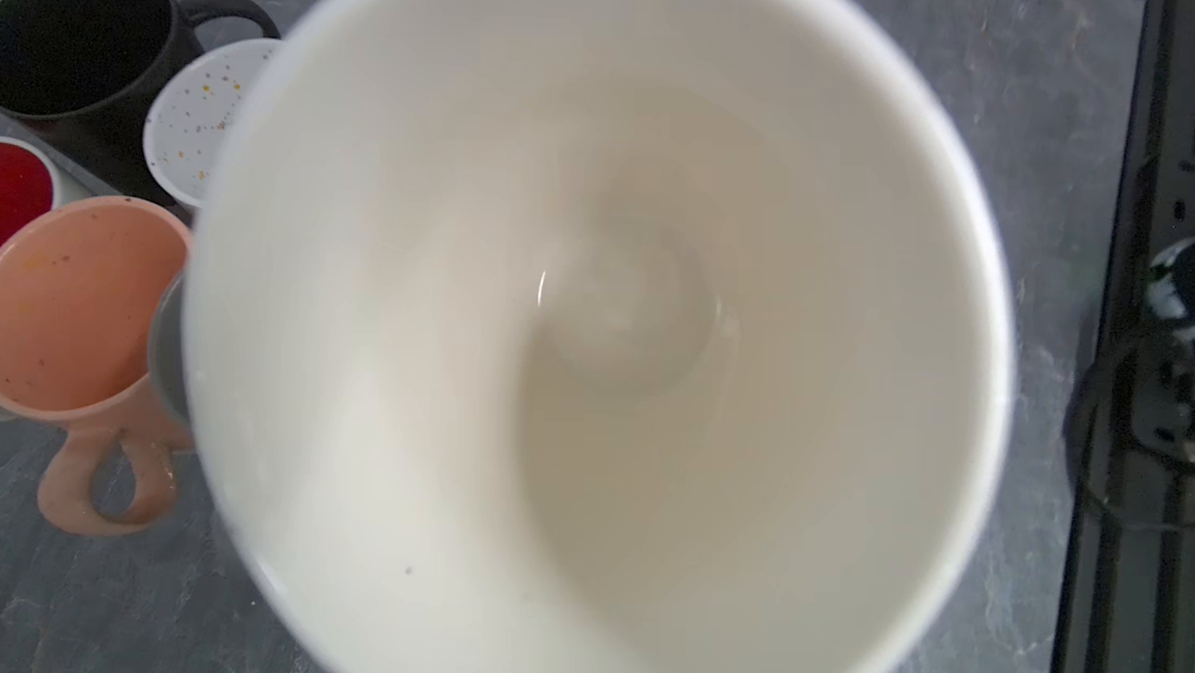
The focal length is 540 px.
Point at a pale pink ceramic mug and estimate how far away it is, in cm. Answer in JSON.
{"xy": [72, 283], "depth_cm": 23.9}
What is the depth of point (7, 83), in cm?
24.7
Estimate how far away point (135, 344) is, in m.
0.275
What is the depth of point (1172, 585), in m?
0.277
